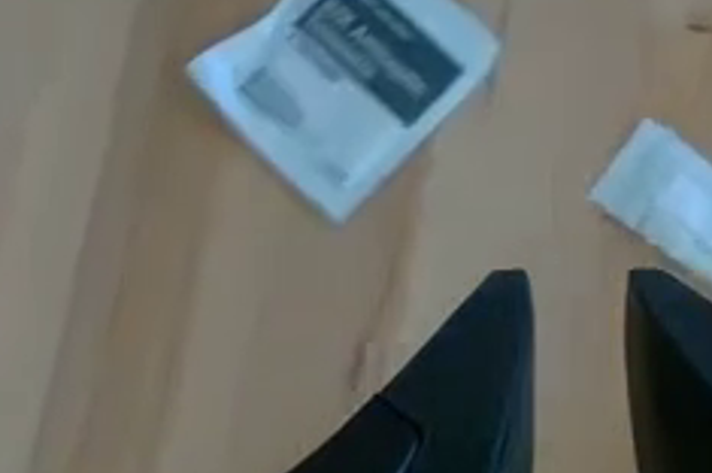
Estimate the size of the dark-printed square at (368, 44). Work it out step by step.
True span ≈ 3.6 cm
Endpoints: (320, 0), (431, 103)
Span in pixels = √((431 − 320)² + (103 − 0)²) = 151 px
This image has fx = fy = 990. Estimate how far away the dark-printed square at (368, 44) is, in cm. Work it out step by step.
Distance from the camera = focal length × true span / span in pixels = 990 × 3.6 / 151 = 23.6 cm
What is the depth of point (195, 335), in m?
0.210
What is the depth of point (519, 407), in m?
0.075
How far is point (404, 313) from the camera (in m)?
0.216
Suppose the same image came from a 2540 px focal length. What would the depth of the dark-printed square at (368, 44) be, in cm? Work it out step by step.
Distance from the camera = focal length × true span / span in pixels = 2540 × 3.6 / 151 = 60.6 cm
